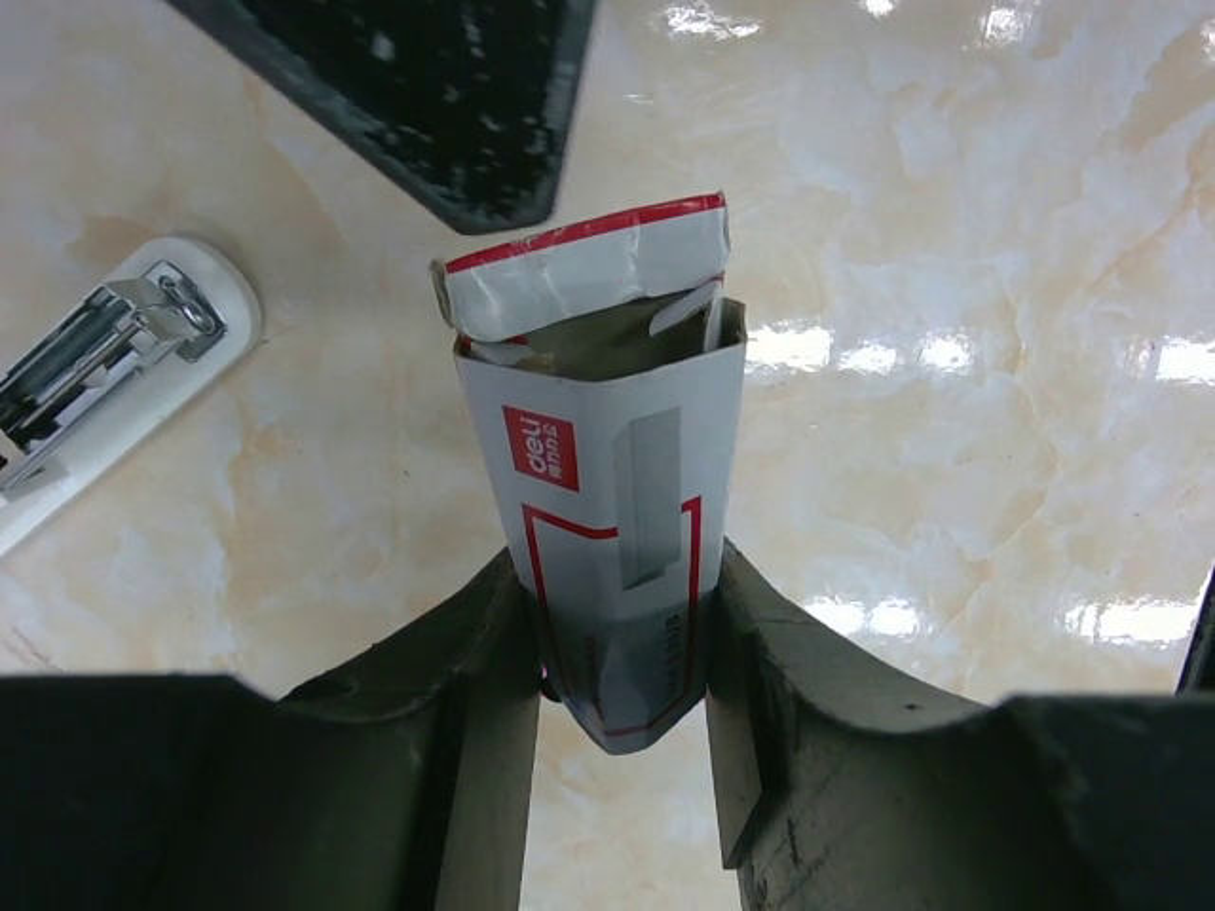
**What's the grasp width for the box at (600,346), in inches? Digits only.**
1.3

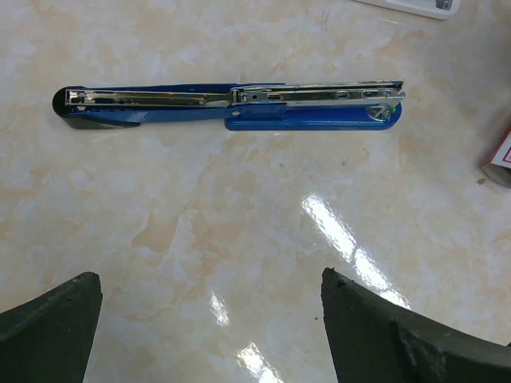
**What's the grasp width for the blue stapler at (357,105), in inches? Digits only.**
1.4

